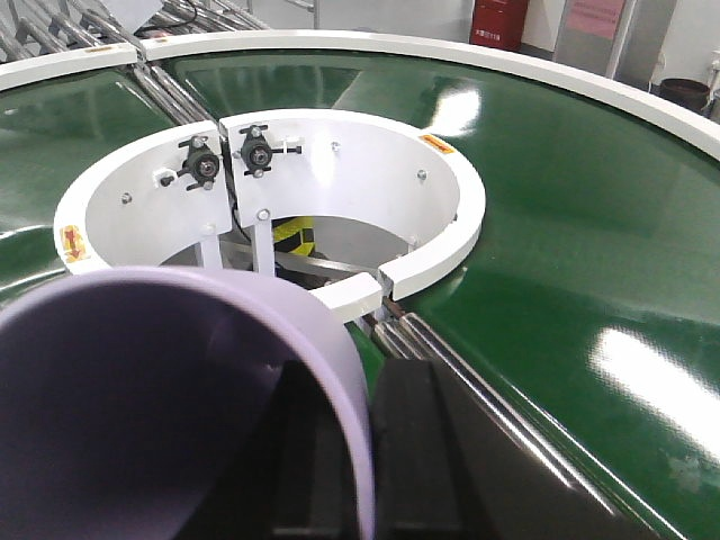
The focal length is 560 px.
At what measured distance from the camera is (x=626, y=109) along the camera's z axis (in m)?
1.221

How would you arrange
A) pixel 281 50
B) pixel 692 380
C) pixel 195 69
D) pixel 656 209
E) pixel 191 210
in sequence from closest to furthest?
pixel 692 380, pixel 656 209, pixel 191 210, pixel 195 69, pixel 281 50

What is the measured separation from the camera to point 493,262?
78.0cm

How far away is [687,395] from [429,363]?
0.606 meters

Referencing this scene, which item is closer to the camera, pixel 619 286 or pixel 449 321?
pixel 449 321

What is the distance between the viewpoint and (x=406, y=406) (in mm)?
94

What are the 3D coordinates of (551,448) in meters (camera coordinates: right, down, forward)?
(0.188, 0.193, 0.543)

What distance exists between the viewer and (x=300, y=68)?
1.553 m

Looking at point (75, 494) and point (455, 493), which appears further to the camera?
point (75, 494)

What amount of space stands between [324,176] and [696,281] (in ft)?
2.009

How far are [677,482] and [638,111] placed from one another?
35.73 inches

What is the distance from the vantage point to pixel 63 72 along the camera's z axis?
130.9 cm

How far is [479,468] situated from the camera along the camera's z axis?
0.079 metres

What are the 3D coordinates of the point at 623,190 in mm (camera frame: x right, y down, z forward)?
(454, -103, 954)

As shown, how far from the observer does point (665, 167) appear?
40.27 inches

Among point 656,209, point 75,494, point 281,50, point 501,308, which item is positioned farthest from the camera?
point 281,50

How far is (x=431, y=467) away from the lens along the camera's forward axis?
0.079m

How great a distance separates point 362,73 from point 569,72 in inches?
21.00

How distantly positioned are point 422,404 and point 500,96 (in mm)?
1282

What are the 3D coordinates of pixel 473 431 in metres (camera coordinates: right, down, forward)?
(0.018, 0.029, 0.089)

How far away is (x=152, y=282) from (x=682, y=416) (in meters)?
0.619

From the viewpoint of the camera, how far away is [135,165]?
90.6cm
